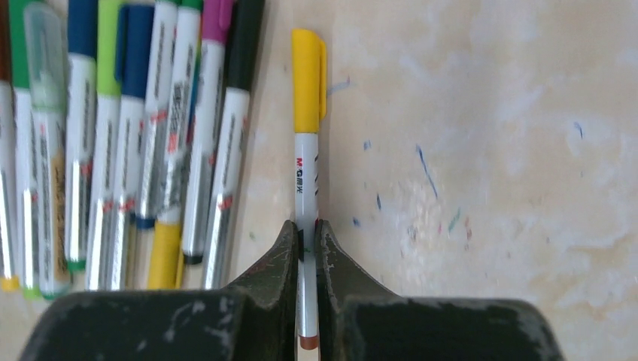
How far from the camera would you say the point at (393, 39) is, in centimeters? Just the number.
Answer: 14.0
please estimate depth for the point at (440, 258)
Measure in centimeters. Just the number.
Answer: 15.1
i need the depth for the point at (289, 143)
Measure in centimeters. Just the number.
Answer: 14.9
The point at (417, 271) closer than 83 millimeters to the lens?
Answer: no
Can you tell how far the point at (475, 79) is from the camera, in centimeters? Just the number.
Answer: 14.0
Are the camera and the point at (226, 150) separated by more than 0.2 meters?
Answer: no
